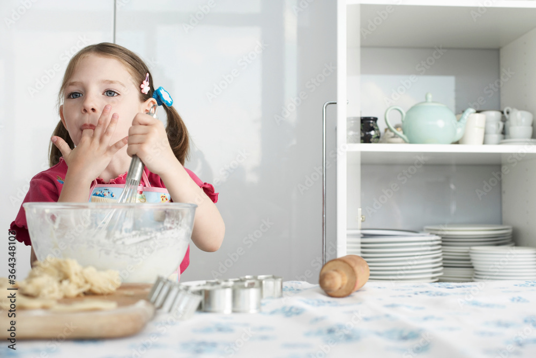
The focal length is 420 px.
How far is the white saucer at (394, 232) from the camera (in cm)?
123.5
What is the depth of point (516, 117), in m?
1.26
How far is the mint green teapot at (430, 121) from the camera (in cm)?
121.1
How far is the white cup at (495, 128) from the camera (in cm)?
128.7
